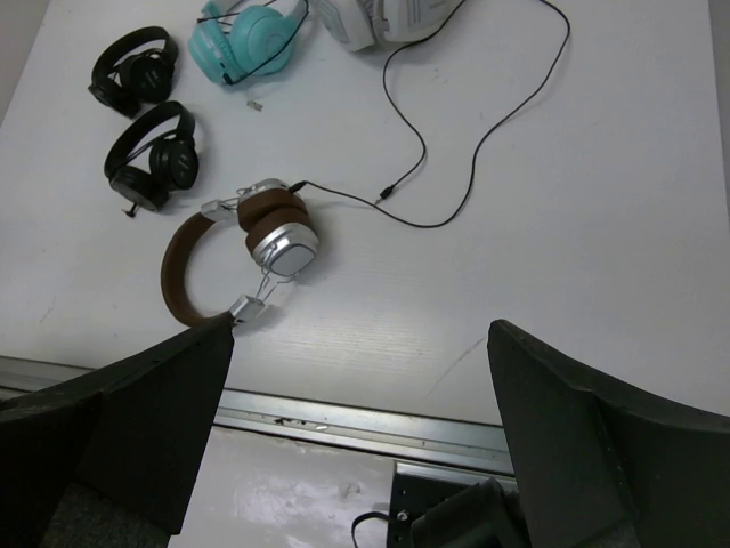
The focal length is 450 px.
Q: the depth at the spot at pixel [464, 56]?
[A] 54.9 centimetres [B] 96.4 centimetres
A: A
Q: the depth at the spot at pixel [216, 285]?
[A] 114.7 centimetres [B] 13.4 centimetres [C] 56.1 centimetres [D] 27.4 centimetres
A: C
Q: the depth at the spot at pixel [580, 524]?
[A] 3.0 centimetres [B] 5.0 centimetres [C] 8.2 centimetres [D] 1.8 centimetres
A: C
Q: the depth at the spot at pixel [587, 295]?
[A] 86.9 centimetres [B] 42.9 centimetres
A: B
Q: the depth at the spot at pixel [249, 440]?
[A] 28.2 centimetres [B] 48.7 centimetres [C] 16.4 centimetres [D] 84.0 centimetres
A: B
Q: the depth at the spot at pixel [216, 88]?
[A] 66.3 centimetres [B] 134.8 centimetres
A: A
